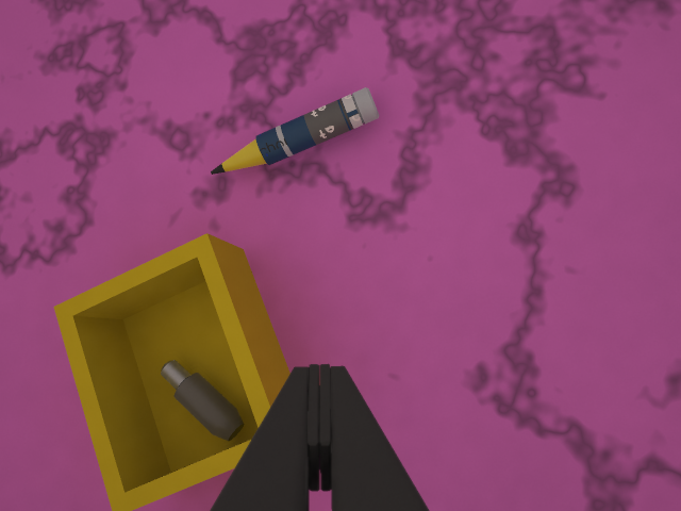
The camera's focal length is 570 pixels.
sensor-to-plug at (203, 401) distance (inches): 10.0
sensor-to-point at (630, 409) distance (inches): 9.2
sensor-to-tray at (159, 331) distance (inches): 11.0
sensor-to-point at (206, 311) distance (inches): 10.9
